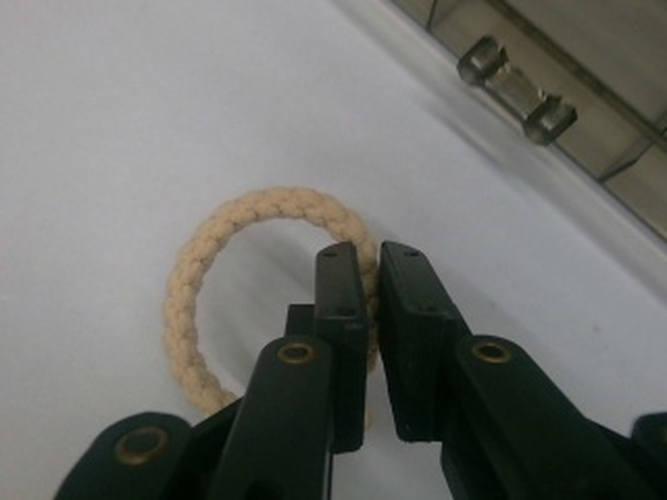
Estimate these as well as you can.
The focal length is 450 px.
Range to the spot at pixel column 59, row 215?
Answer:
13.4 cm
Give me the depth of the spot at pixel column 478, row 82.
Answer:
13.0 cm
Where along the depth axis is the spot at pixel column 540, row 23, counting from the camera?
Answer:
14.8 cm
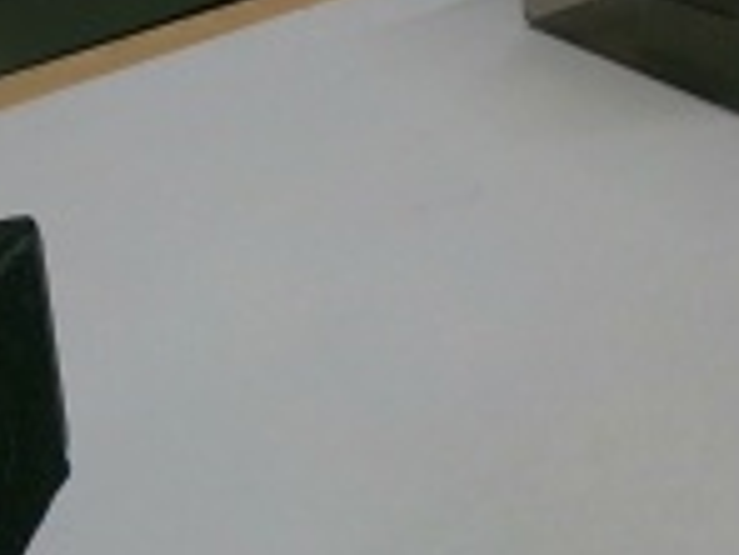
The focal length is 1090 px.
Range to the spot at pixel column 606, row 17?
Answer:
43.5 cm
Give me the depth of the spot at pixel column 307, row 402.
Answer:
28.6 cm
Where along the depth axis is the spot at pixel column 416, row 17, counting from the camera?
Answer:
52.0 cm
